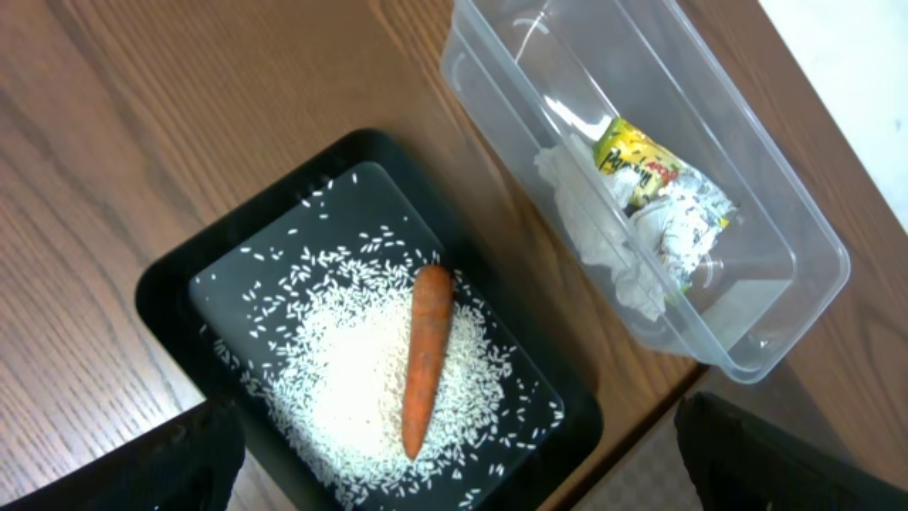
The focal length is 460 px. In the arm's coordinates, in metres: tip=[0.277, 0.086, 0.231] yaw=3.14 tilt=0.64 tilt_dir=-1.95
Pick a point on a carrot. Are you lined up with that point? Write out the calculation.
Carrot: at (433, 288)
Spot straight below the gripper: (364, 347)
Gap right in the image ≈ 0.042 m
Gap up in the image ≈ 0.040 m
Image right, in the arm's axes = (cos(yaw), sin(yaw)) = (cos(3.14), sin(3.14)) = (-1.000, 0.002)
Image up, in the arm's axes = (-sin(yaw), cos(yaw)) = (-0.002, -1.000)
Move = gap right × image right + gap up × image up = 0.042 × (-1.000, 0.002) + 0.040 × (-0.002, -1.000) = (-0.042, -0.040) m
Goal = tip + move = (0.277, 0.086) + (-0.042, -0.040) = (0.235, 0.046) m
Distance to move = √((-0.042)² + (-0.040)²) = 0.058 m
Lined up (within 0.02 m)? 0.058 ≥ 0.02, so no
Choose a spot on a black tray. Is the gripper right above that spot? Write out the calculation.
Black tray: at (172, 303)
Spot straight below the gripper: (364, 347)
Gap right in the image ≈ -0.122 m
Gap up in the image ≈ 0.029 m
Image right, in the arm's axes = (cos(yaw), sin(yaw)) = (cos(3.14), sin(3.14)) = (-1.000, 0.002)
Image up, in the arm's axes = (-sin(yaw), cos(yaw)) = (-0.002, -1.000)
Move = gap right × image right + gap up × image up = -0.122 × (-1.000, 0.002) + 0.029 × (-0.002, -1.000) = (0.122, -0.029) m
Goal = tip + move = (0.277, 0.086) + (0.122, -0.029) = (0.399, 0.057) m
Distance to move = √(0.122² + (-0.029)²) = 0.125 m
Lined up (within 0.02 m)? 0.125 ≥ 0.02, so no
